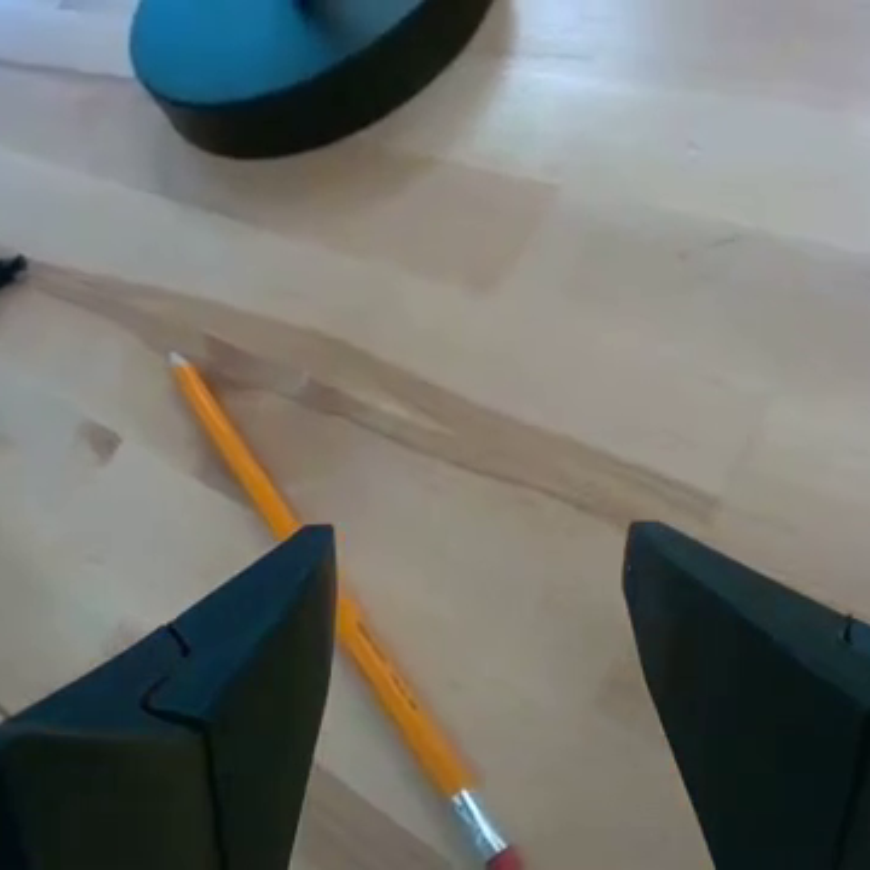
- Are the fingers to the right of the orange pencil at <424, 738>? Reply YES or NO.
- YES
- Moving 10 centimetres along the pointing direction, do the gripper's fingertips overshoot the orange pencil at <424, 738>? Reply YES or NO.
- YES
